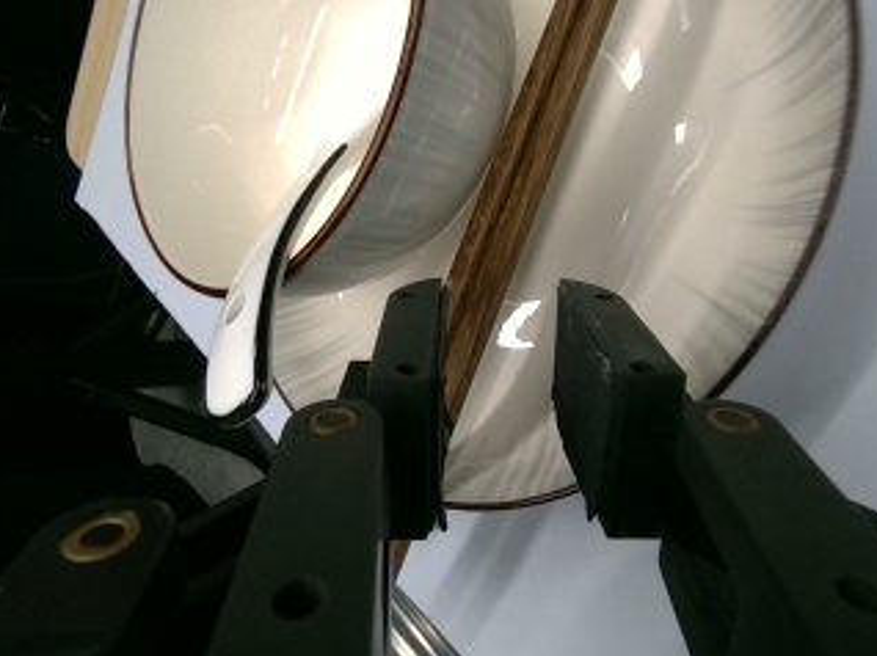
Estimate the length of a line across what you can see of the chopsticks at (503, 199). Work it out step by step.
True size ~ 1.4 cm
Edge pixels: (480, 190), (537, 212)
Apparent size = sqrt((537 - 480)**2 + (212 - 190)**2) = 61 px
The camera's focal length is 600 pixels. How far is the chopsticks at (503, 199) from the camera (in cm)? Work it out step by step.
Depth = focal length * true size / apparent size = 600 * 1.4 / 61 = 13.8 cm
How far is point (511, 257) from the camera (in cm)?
13.4
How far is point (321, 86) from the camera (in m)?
0.18
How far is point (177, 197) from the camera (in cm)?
16.3
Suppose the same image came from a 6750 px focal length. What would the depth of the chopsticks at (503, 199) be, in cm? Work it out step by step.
Depth = focal length * true size / apparent size = 6750 * 1.4 / 61 = 154.9 cm
